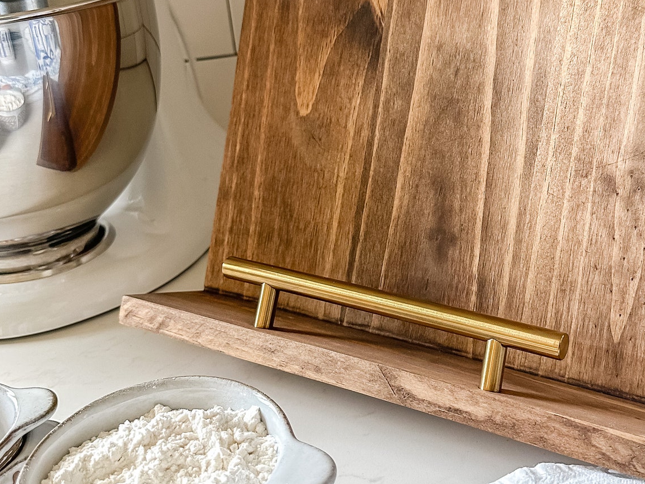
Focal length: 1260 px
How long is the gold handle post please (cm)?
Answer: The physical length of the gold handle post comes to roughly 16.7 centimeters.
